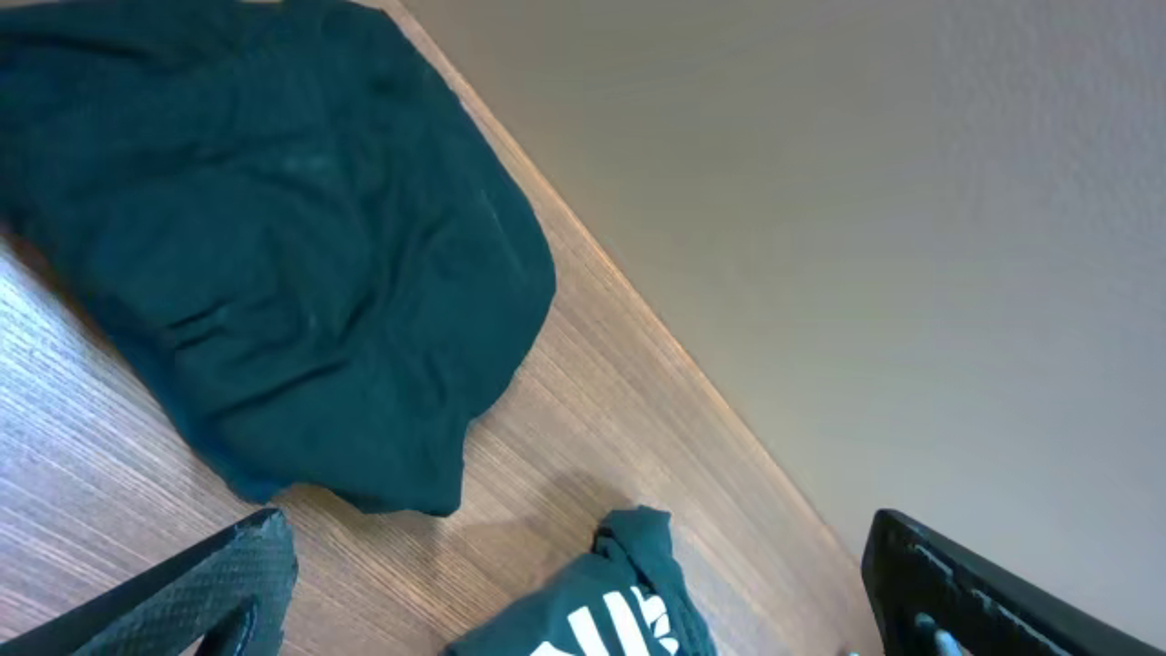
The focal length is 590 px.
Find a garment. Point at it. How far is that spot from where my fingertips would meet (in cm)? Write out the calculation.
Where the fingertips would meet: at (577, 538), depth ≈ 9.5 cm
Garment: at (261, 194), depth ≈ 30.4 cm
Forward = object depth - fingertip depth = 30.4 - 9.5 = 20.9 cm
Right of the fingertips ≈ -16.6 cm
Down from the fingertips ≈ -10.4 cm
Total distance = √(forward² + right² + down²) = √(20.9² + (-16.6)² + (-10.4)²) = 28.6 cm
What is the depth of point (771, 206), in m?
0.508
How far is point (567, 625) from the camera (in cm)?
41.8
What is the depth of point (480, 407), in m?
0.393
